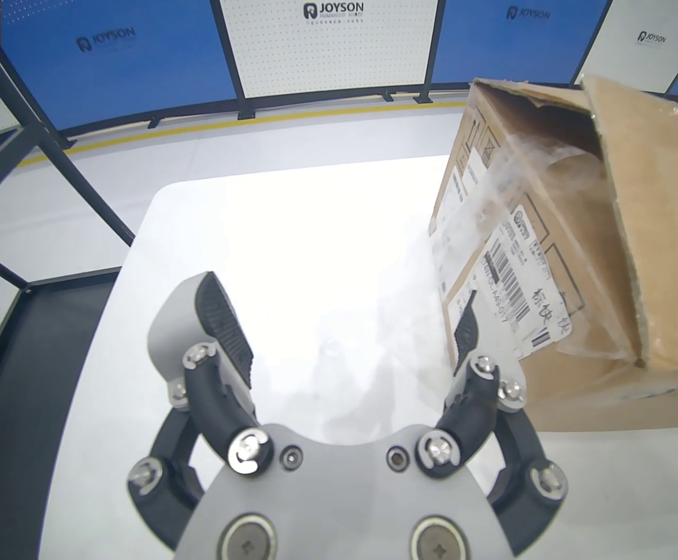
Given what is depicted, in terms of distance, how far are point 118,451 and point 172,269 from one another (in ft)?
0.62

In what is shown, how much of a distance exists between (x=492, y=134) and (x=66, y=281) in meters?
0.89

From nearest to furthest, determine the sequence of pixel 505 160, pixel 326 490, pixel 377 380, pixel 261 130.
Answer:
pixel 326 490 → pixel 505 160 → pixel 377 380 → pixel 261 130

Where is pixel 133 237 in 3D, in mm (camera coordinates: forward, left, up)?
(526, 459, 92)

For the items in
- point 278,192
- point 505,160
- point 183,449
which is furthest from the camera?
point 278,192

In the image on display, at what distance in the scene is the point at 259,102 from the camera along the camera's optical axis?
6.333 ft

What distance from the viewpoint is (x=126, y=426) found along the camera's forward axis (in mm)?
202

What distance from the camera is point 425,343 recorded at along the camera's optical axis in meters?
0.24

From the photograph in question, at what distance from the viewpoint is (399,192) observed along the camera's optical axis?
0.37 m

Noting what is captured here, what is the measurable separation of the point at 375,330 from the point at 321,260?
0.11 metres

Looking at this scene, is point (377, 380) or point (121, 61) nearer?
point (377, 380)

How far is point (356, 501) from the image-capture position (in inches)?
1.94

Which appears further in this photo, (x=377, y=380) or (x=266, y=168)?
(x=266, y=168)

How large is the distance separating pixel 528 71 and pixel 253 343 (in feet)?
9.92

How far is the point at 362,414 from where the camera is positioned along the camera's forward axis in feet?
0.69

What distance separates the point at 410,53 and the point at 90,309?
2.42 meters

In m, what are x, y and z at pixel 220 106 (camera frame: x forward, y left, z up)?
(1.899, 0.985, 1.349)

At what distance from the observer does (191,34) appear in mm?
1521

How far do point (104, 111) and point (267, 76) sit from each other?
1.26 metres

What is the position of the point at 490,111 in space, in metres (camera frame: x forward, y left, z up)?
(0.172, -0.102, 0.119)

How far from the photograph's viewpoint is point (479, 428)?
2.56 inches

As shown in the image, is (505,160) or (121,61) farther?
(121,61)

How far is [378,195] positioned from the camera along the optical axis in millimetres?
371
